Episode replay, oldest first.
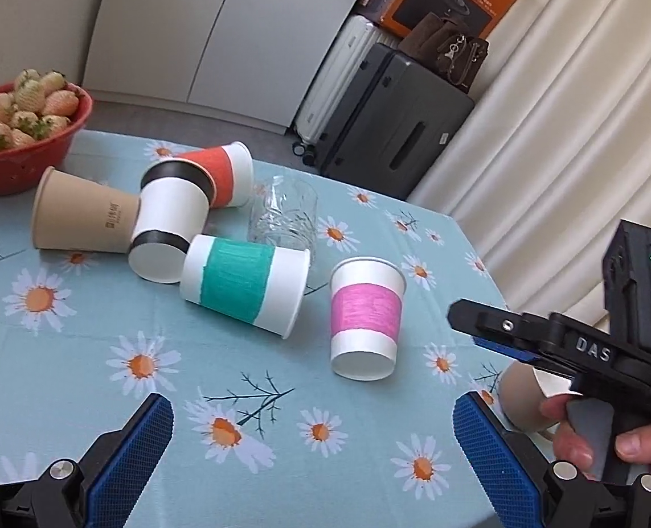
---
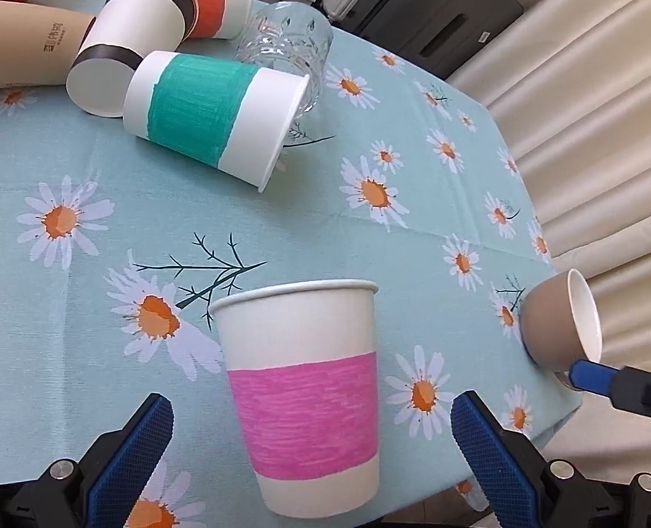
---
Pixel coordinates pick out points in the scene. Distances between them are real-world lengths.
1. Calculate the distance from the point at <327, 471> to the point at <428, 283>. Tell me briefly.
18.4 cm or so.
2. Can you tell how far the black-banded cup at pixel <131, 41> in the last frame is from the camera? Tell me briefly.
14.9 cm, roughly.
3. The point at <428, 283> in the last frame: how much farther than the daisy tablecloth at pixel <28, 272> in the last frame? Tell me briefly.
It's 14.1 cm farther away.
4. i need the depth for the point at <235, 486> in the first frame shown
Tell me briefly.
Around 19.4 cm.
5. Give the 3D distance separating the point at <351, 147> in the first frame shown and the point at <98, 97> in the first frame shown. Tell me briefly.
Straight line: 114.4 cm.
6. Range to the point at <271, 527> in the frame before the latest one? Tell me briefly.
18.2 cm or so.
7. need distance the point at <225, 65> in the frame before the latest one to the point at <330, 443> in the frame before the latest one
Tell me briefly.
My estimate is 152.7 cm.
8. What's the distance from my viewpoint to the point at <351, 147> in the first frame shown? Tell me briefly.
124.4 cm from the camera.
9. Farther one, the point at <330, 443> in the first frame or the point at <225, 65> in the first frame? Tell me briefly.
I think the point at <225, 65> in the first frame.
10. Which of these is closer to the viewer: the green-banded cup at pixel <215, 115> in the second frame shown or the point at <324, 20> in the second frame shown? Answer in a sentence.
That would be the green-banded cup at pixel <215, 115> in the second frame shown.
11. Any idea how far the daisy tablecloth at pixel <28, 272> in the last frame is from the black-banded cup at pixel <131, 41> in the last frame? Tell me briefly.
Roughly 13.8 cm.
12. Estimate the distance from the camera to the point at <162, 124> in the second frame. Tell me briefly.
Roughly 16.4 cm from the viewpoint.
